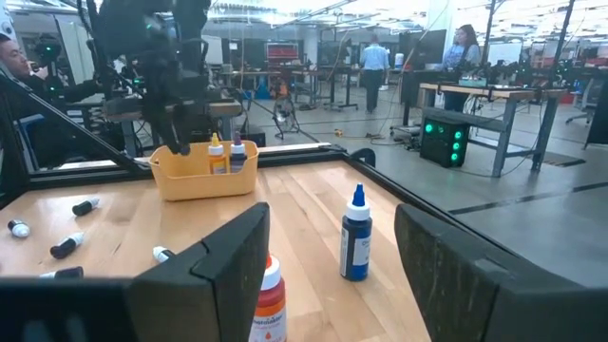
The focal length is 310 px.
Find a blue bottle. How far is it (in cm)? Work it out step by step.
Pixel: (355, 219)
Endpoints: (353, 280), (359, 184)
Size in pixels = sqrt((359 - 353)^2 + (280 - 184)^2) = 96 px
True size ≈ 11.8 cm
Depth = focal length * true size / size in pixels = 310 * 11.8 / 96 = 38.1 cm
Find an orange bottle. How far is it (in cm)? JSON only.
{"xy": [218, 167], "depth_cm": 60.4}
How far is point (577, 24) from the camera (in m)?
3.614
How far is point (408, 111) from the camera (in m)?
4.397
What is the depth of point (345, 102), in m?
5.216
